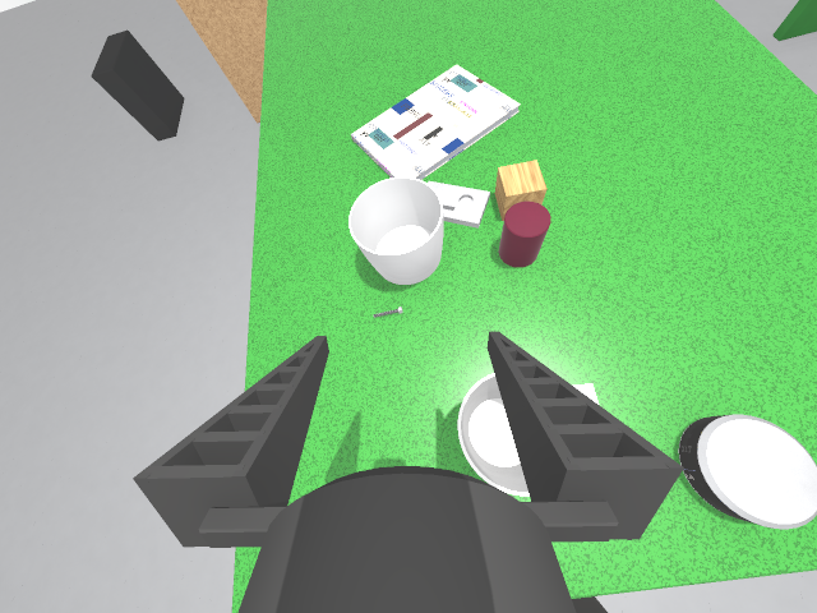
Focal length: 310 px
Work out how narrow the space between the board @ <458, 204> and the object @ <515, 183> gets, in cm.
0.7
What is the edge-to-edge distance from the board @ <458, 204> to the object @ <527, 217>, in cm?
3.9
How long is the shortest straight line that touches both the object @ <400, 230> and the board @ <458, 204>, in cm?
1.8
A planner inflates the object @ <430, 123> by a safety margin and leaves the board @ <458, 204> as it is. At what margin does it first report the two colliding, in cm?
1.7
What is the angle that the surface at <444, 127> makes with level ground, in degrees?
0
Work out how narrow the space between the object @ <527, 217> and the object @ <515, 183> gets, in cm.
2.7
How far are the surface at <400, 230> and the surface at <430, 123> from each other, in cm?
20.4
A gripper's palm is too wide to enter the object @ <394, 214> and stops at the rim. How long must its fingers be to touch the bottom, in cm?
8.1
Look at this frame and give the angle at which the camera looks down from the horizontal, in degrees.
66
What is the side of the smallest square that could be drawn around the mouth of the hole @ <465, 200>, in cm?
2.0
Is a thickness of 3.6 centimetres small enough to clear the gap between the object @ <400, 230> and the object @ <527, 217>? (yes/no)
yes
